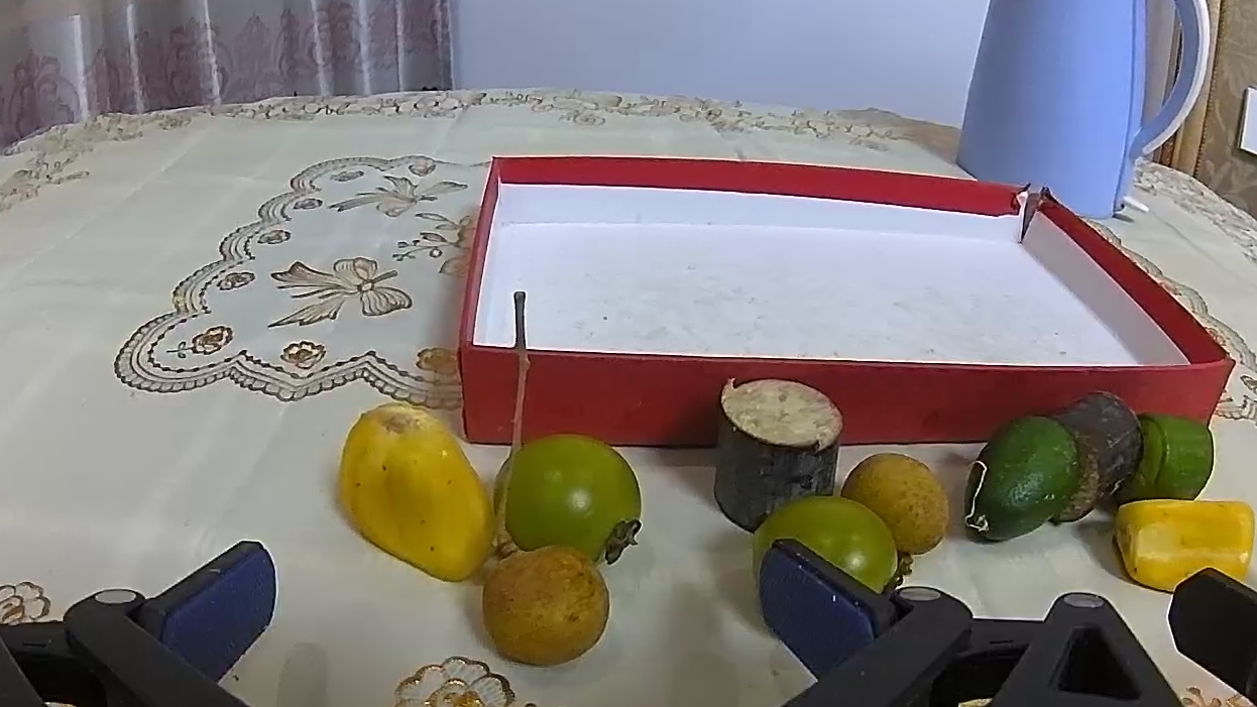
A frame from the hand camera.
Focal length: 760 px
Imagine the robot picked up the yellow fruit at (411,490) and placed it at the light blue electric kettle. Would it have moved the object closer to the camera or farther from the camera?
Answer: farther
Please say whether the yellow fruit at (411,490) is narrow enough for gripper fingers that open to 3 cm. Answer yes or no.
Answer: no
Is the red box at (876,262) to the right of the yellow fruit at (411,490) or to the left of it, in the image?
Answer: right
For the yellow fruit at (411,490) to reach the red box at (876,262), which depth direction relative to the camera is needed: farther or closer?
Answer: farther
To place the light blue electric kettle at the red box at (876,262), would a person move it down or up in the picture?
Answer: down
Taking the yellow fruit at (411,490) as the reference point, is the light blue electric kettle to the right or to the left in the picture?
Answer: right
